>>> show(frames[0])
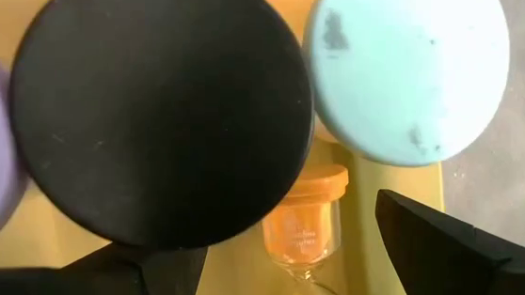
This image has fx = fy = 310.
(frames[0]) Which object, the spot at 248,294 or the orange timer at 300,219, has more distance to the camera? The spot at 248,294 sits farther back.
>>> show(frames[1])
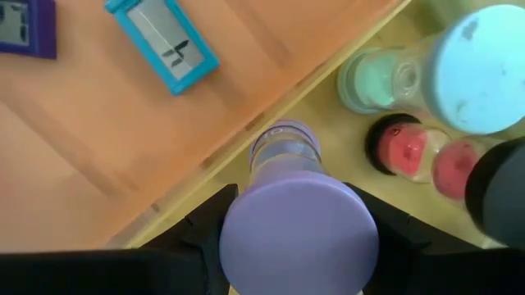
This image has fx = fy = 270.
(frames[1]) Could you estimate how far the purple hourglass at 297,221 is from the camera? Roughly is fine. I'd estimate 69mm.
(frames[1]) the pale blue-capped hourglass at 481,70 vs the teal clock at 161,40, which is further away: I'd go with the teal clock.
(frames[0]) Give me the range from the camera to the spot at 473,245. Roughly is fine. 64mm.
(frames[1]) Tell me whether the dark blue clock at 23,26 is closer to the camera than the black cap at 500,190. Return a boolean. False
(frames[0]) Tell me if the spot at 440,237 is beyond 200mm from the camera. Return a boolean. False
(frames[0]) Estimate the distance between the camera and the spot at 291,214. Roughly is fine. Maybe 115mm.
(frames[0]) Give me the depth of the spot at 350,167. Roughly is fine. 139mm or so.
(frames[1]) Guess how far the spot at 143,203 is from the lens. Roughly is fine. Estimated at 192mm.
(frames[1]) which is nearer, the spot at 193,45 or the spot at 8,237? The spot at 193,45.
